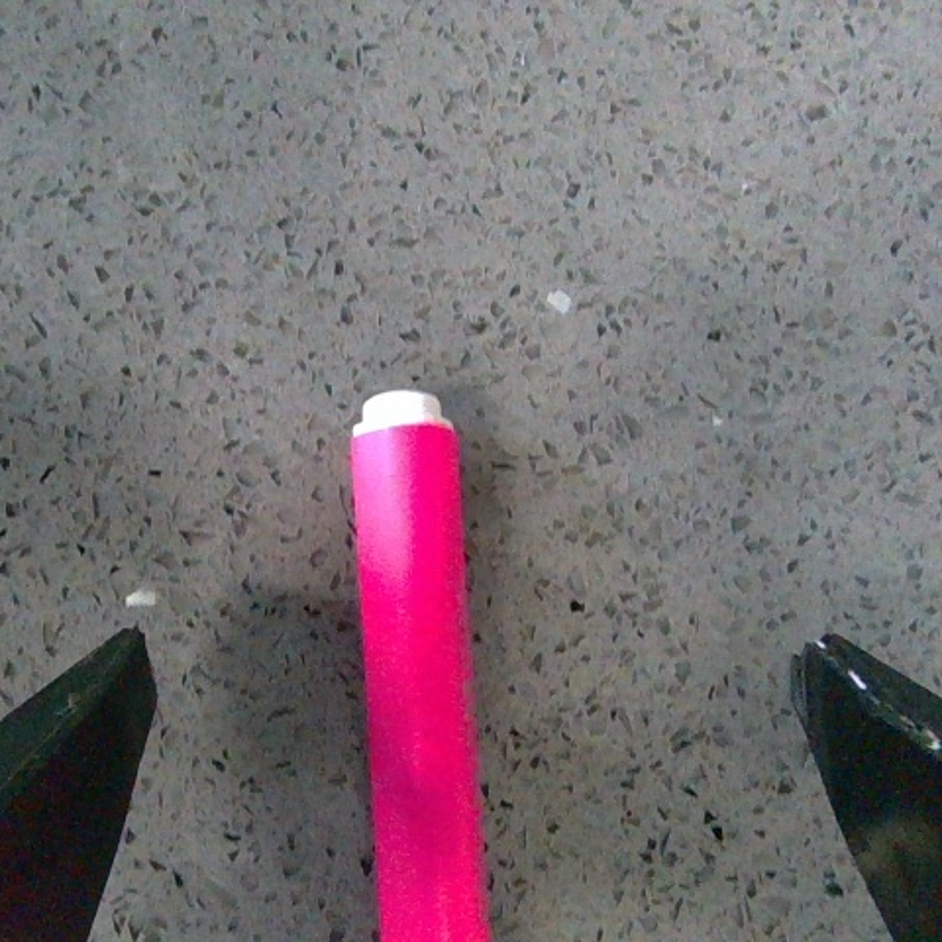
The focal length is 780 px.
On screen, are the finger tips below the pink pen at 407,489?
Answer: Yes.
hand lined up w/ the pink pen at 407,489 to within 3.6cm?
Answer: Yes
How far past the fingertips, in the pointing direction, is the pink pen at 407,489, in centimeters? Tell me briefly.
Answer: The axial distance from the jaws to the pink pen at 407,489 is 1.6cm.
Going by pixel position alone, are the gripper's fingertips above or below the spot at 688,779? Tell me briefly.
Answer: The gripper's fingertips appear above the spot at 688,779 in the photo.
